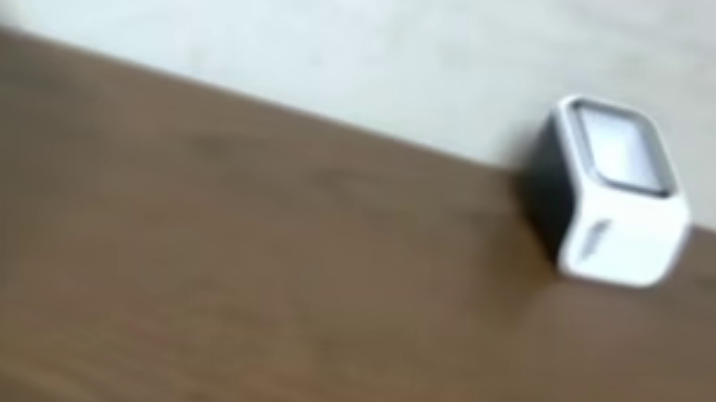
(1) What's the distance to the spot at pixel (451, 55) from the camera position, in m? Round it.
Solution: 0.60 meters
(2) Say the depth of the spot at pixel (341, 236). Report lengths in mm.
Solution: 483 millimeters
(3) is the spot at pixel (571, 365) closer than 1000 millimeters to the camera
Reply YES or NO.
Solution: YES
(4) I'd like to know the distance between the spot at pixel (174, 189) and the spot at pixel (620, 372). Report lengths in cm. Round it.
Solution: 29 centimeters
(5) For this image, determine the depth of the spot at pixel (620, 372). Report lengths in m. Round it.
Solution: 0.45 meters
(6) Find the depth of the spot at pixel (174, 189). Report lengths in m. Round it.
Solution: 0.47 meters
